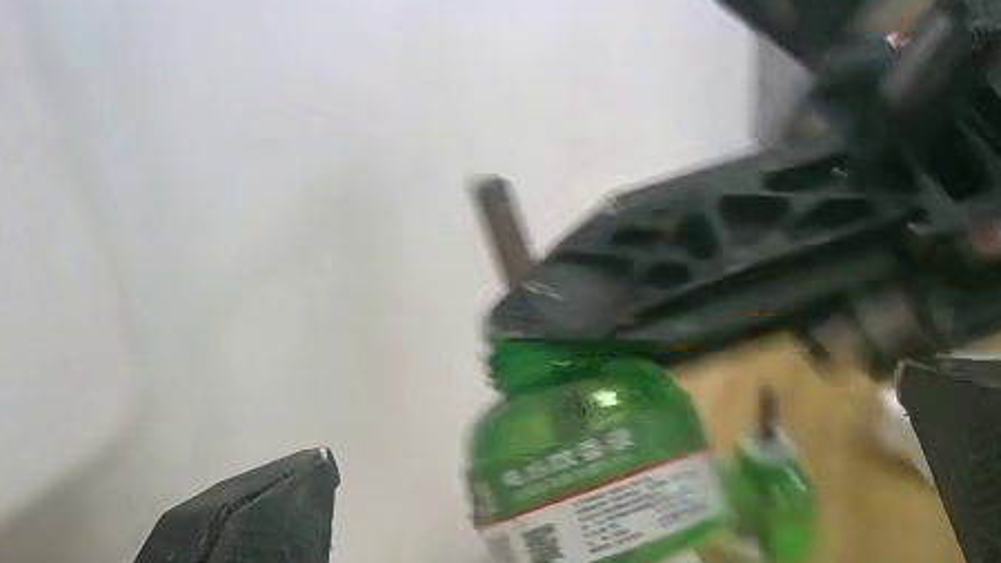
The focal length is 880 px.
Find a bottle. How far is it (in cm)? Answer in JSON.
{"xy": [592, 477], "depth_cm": 14.2}
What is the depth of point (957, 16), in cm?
13.5
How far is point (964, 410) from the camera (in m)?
0.091
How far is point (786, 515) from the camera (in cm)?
34.8
